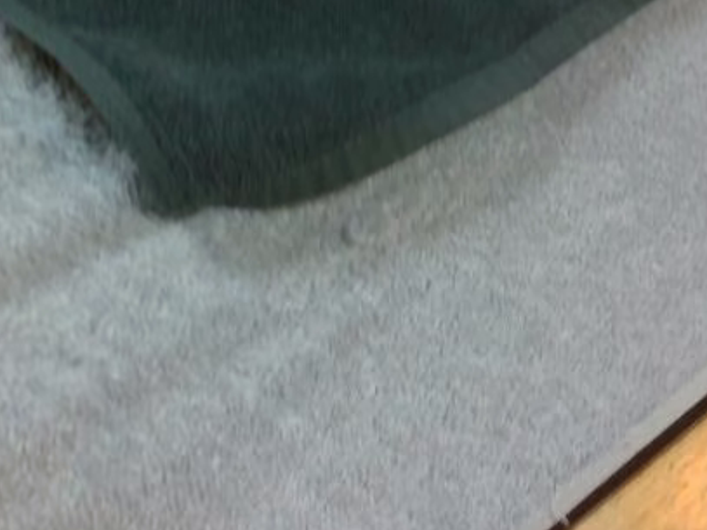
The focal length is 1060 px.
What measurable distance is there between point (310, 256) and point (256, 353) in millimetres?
34

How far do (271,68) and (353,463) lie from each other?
121 mm

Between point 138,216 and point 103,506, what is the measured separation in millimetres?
80

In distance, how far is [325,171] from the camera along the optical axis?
0.321m

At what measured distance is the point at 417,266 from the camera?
325 millimetres

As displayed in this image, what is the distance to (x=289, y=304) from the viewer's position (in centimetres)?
31.0

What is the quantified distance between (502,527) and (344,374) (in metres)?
0.065

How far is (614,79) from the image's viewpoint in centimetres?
36.2

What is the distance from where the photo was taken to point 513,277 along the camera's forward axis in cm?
33.4

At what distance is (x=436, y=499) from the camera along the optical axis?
31.1 cm

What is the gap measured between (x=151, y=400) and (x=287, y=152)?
0.274 feet

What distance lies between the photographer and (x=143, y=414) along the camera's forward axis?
0.955 ft

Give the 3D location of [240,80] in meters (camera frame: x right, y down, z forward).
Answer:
(-0.034, -0.056, 0.318)

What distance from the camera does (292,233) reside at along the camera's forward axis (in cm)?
31.5

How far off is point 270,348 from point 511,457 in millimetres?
81

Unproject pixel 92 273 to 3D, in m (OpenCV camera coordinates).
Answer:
(-0.072, 0.002, 0.295)

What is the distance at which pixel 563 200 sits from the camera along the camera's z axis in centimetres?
34.6

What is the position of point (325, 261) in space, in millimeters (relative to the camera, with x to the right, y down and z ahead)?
(-8, -1, 316)
